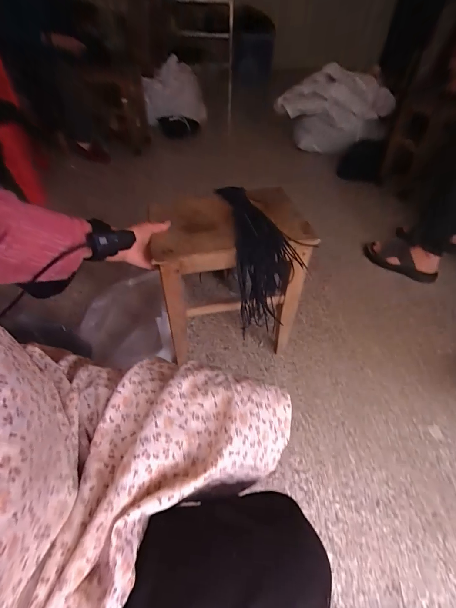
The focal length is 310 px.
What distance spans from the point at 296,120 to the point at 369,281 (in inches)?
35.66

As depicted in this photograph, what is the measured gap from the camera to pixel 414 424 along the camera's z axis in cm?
76.4

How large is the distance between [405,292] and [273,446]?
90.0cm

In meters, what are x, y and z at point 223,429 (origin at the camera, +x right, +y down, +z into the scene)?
(-0.005, 0.128, 0.314)

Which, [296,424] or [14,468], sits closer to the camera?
[14,468]

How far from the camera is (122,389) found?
0.340 metres

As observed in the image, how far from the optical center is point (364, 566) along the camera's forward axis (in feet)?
1.896

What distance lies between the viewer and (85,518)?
0.261m

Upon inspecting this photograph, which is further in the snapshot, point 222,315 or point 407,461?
point 222,315

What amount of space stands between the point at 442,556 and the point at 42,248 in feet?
2.888

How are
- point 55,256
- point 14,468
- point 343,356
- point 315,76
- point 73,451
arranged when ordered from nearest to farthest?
1. point 14,468
2. point 73,451
3. point 55,256
4. point 343,356
5. point 315,76

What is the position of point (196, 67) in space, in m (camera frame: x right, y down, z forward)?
(-0.172, -1.305, 1.711)

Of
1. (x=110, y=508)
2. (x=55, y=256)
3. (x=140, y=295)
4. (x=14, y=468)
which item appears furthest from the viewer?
(x=140, y=295)

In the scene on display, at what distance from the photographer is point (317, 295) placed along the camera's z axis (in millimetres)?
1024

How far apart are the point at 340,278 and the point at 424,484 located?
24.84 inches

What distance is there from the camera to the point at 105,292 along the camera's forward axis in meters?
1.042

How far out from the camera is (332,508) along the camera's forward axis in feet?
2.099

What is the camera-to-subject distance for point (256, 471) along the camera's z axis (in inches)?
13.31

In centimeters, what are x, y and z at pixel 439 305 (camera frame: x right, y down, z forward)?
(68.6, 0.5, 100.6)

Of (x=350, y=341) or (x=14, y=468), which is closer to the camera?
(x=14, y=468)

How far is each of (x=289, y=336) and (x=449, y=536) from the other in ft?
1.728

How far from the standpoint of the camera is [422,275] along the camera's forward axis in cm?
108.1

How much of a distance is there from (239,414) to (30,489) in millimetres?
185
